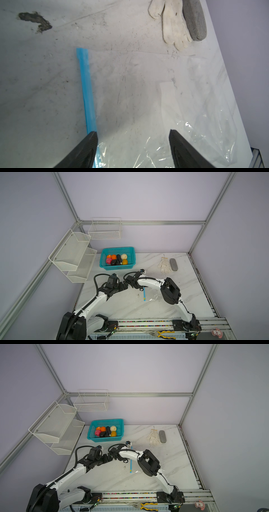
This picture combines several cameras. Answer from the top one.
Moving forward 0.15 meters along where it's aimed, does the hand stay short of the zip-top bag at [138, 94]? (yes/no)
no

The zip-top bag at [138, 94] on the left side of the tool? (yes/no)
no

